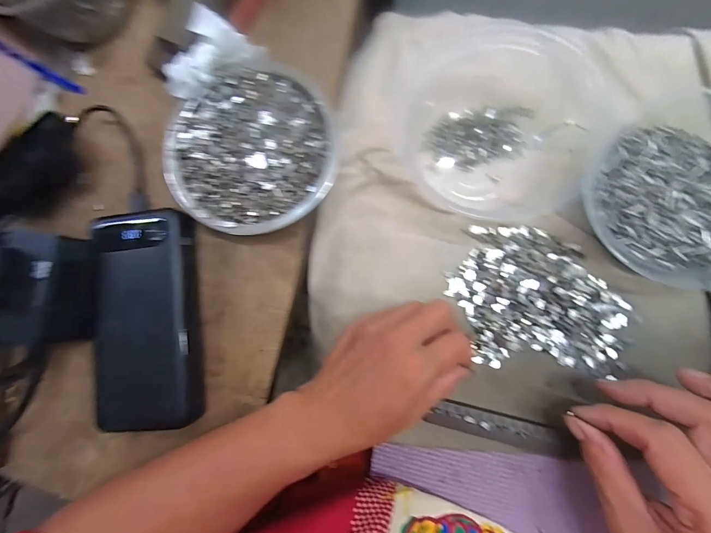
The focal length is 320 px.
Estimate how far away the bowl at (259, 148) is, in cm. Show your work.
Endpoints: (252, 61), (252, 235)
Actual size ≈ 13.0 cm
Size in pixels = 235 - 61 = 174 px
Depth = focal length · actual size / size in pixels = 320 · 13.0 / 174 = 23.9 cm
